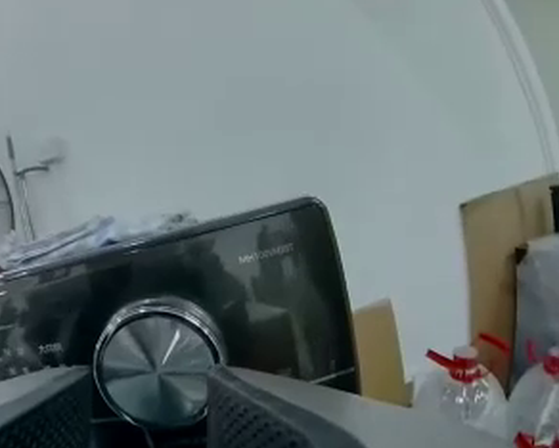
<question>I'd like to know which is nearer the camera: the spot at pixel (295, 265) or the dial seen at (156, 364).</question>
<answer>dial seen at (156, 364)</answer>
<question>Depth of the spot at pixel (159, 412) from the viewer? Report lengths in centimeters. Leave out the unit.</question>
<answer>11.4</answer>
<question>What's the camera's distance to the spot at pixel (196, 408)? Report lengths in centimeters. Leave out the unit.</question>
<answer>11.9</answer>
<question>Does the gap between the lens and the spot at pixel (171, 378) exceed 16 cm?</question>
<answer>no</answer>
